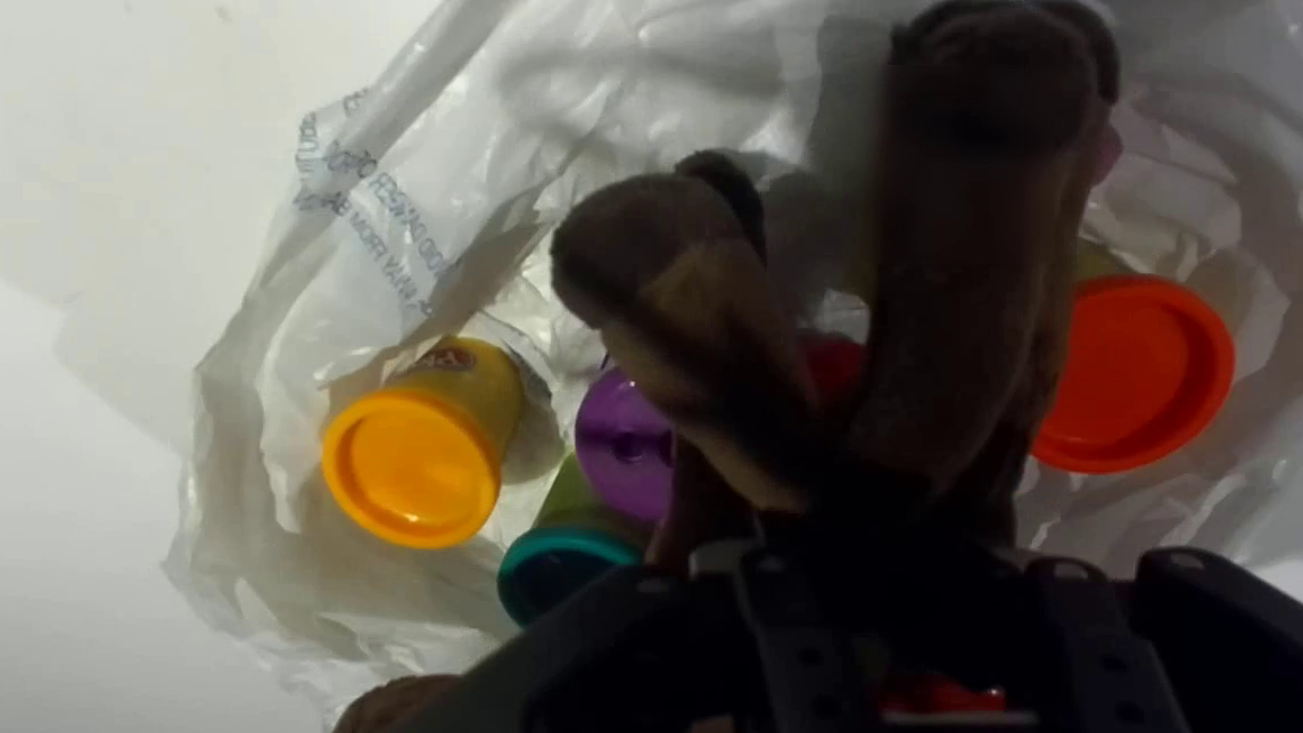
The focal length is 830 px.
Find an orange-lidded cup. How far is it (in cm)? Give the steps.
Pixel: (414, 447)
Edge pixels: (339, 414), (501, 459)
Apparent size = sqrt((501 - 339)^2 + (459 - 414)^2) = 168 px
Real size: about 4.6 cm
Distance = focal length * real size / apparent size = 830 * 4.6 / 168 = 22.7 cm
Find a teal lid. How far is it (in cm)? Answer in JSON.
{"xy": [561, 556], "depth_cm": 24.4}
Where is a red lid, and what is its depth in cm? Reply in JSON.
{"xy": [1153, 354], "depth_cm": 20.0}
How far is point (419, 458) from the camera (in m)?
0.236
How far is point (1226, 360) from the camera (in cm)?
19.6
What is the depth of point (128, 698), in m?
0.419
